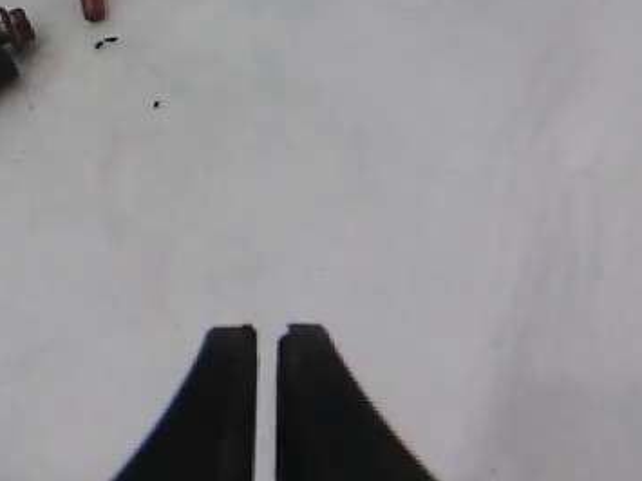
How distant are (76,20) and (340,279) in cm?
16.2

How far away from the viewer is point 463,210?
338mm

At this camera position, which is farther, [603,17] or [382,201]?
[603,17]

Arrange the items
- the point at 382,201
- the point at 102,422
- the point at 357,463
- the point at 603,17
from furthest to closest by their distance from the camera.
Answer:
the point at 603,17
the point at 382,201
the point at 102,422
the point at 357,463

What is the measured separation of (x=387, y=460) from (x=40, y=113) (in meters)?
0.29

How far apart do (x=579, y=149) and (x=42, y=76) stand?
21.8 centimetres

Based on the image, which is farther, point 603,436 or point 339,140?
point 339,140

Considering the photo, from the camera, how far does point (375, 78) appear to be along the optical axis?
0.36m

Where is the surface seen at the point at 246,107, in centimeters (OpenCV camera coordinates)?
(-3.0, -5.4, 35.4)

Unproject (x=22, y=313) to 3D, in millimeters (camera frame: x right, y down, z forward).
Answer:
(-105, 26, 311)

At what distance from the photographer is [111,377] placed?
0.30 metres

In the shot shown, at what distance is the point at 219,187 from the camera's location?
337mm

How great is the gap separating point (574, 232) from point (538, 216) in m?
0.01

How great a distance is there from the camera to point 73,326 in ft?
1.02

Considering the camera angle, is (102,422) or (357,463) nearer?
(357,463)

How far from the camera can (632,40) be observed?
0.38m

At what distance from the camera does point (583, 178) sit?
347 mm

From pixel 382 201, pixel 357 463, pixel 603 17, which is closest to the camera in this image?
pixel 357 463

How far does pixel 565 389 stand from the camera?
1.020ft

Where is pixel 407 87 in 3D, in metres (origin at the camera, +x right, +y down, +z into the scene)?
(0.036, -0.063, 0.362)

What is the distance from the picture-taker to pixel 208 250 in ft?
1.07

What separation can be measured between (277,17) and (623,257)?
169mm

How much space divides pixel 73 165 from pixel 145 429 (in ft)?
0.35
